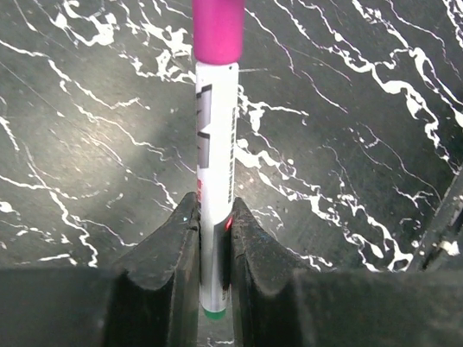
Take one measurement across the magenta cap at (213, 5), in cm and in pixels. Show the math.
Real size: about 1.0 cm
Edge pixels: (193, 7), (243, 4)
Size in the image = sqrt((243 - 193)^2 + (7 - 4)^2) = 50 px
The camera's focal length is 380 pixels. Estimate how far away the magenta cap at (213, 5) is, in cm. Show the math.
Depth = focal length * real size / size in the image = 380 * 1.0 / 50 = 7.6 cm
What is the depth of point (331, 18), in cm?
32.9
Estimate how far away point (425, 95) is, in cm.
35.4
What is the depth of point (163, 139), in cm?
27.2
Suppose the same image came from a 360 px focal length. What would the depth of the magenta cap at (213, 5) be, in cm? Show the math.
Depth = focal length * real size / size in the image = 360 * 1.0 / 50 = 7.2 cm
